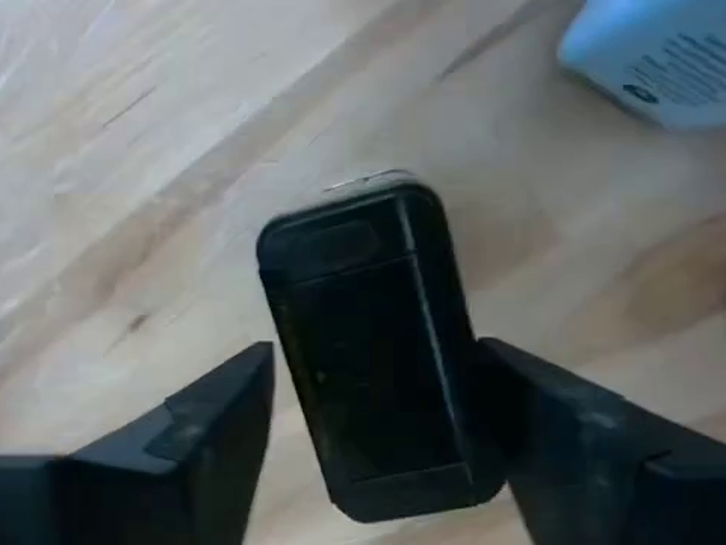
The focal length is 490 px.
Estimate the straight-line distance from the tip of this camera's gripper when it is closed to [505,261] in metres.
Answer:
0.068

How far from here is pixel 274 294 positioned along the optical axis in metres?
0.079

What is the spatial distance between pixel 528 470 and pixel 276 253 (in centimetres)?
5.5

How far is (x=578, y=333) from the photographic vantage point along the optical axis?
0.527 feet

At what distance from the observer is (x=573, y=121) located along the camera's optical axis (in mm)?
147

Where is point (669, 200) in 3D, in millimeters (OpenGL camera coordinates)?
(90, 21, -150)

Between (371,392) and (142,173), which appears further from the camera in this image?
(142,173)

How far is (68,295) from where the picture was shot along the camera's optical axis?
166 millimetres

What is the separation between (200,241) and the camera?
0.160 metres

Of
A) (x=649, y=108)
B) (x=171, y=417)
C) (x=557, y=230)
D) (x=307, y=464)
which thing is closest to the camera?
(x=171, y=417)

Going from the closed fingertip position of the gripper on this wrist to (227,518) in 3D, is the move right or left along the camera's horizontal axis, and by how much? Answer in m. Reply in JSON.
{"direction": "left", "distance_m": 0.021}

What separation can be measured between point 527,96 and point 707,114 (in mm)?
44

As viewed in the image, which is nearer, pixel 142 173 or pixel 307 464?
pixel 142 173

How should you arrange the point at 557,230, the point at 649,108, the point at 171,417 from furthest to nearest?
the point at 557,230
the point at 649,108
the point at 171,417

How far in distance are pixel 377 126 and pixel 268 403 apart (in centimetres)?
9.2

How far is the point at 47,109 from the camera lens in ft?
0.498

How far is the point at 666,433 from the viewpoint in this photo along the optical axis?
2.59 inches

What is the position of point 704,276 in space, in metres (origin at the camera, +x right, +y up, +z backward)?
(0.102, -0.001, -0.155)

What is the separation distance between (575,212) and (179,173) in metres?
0.124

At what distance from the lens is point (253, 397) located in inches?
3.22

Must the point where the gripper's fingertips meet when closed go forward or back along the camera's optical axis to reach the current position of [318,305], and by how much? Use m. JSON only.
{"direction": "back", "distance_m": 0.032}

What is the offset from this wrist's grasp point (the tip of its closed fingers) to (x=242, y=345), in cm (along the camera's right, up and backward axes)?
(-4.3, -0.5, -5.7)

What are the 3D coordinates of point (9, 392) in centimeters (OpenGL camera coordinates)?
(-13.6, -4.6, -17.6)

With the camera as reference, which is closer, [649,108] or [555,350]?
[649,108]

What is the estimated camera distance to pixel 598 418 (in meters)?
0.069

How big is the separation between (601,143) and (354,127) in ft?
0.236
